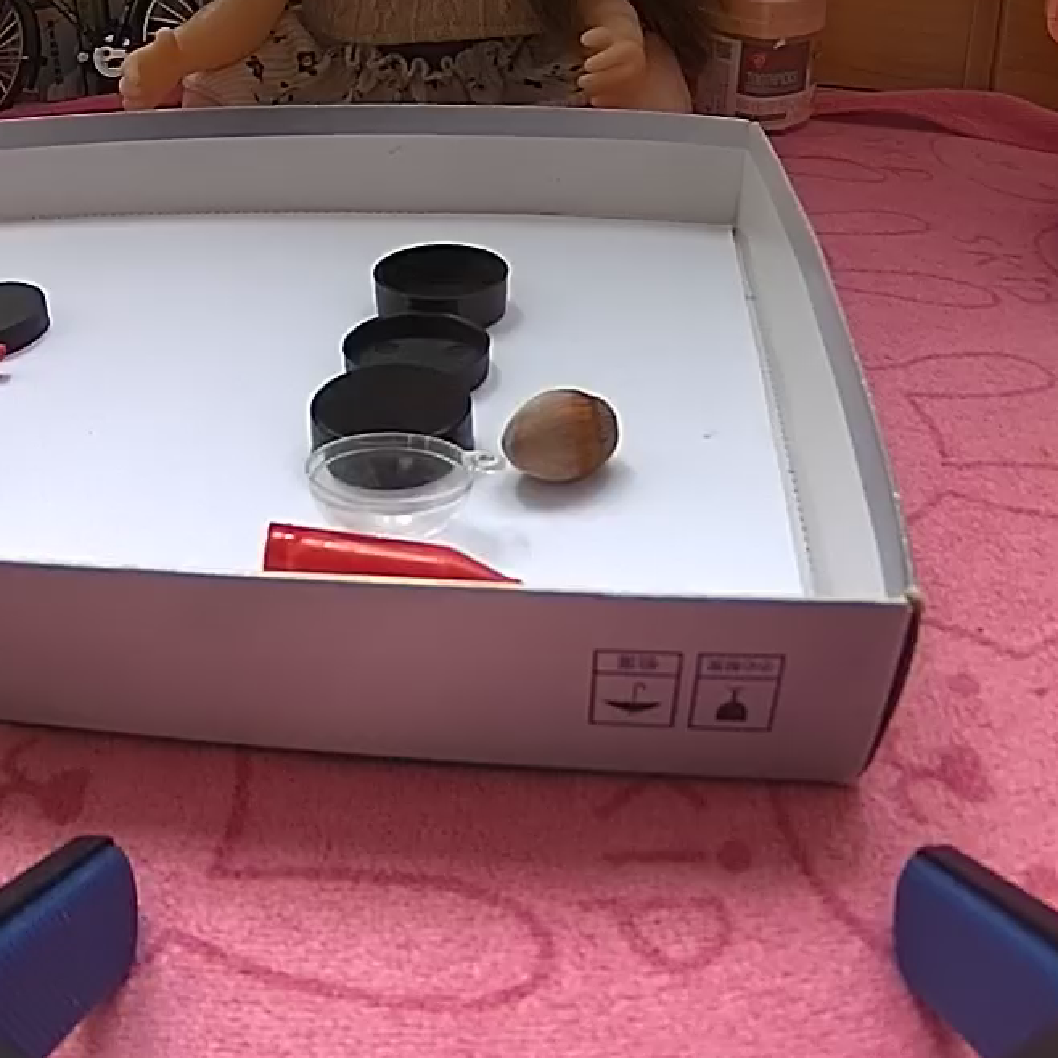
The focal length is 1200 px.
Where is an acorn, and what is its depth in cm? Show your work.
Pixel: (561, 436)
Endpoints: (504, 436), (618, 436)
Span in the image = 618 - 504 = 114 px
Real span ≈ 2.3 cm
Distance = focal length · real span / span in the image = 1200 · 2.3 / 114 = 24.2 cm
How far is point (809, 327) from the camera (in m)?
0.25
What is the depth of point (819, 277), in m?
0.25
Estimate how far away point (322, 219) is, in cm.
34.9
